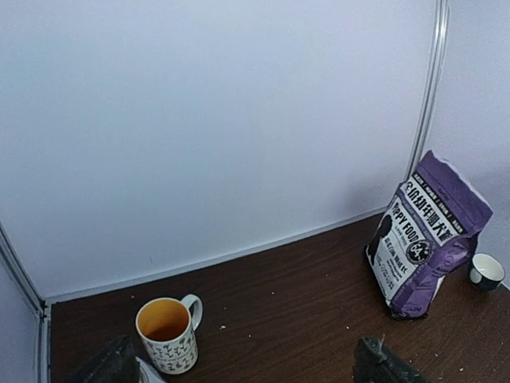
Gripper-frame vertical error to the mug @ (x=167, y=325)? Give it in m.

0.290 m down

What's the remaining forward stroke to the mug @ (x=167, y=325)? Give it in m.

0.269 m

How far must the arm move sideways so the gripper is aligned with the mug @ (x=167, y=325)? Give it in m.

0.133 m to the left

